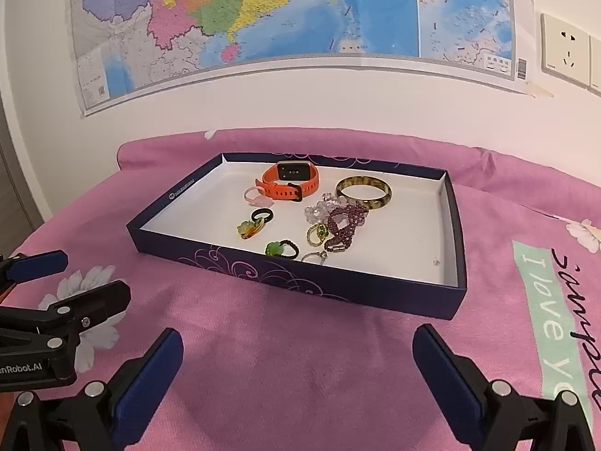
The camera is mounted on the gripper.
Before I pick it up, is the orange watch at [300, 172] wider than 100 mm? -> No
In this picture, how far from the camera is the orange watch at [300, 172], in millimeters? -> About 334 mm
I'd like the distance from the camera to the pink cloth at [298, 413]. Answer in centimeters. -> About 13.6 cm
